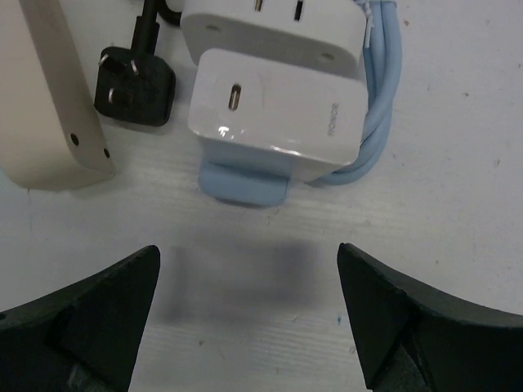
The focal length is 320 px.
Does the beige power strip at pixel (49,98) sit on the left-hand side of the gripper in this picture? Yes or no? yes
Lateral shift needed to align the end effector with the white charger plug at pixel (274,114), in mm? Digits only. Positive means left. -10
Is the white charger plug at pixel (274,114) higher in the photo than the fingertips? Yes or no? yes
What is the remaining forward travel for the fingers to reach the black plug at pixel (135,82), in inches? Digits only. 2.7
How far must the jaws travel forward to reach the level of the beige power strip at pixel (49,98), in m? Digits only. 0.037
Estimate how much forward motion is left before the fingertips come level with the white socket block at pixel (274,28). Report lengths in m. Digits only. 0.027
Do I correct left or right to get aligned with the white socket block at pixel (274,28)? right
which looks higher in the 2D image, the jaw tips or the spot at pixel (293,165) the spot at pixel (293,165)
